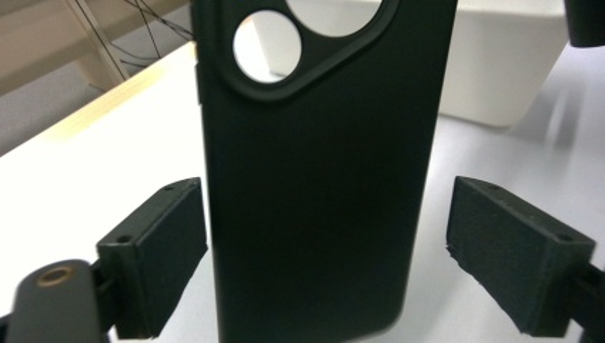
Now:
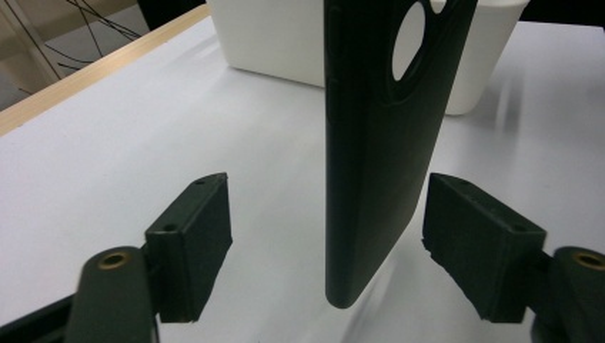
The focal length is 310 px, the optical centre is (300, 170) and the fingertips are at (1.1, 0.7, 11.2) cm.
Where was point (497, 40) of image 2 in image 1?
[548, 50]
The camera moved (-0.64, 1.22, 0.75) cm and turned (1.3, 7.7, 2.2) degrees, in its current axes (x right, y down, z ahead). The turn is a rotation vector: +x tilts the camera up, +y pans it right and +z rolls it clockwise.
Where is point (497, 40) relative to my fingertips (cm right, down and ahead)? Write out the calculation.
Same point in image 1: (548, 50)
Lens distortion: small
With the camera's turn undone = (548, 50) rotated by (-1.3, -7.7, -2.2) degrees = (480, 60)
Shift in y = 60 − 40 = 20 px
Pixels from centre = 60 − 170 = -110 px
Depth = (focal length × move down − pixels from centre × move ahead) / shift = (310 × 1.22 − (-110) × 0.75) / 20 = (378.2 − (-82.5)) / 20 = 460.7 / 20 = 23.0 cm
Right of the camera ≈ 14.7 cm
Down from the camera ≈ -9.8 cm
From the fingertips = (right, down, depth) − fingertips = (14.7, -9.8, 23.0) − (1.1, 0.7, 11.2) = (13.6, -10.5, 11.8) cm
Between the fingers? no
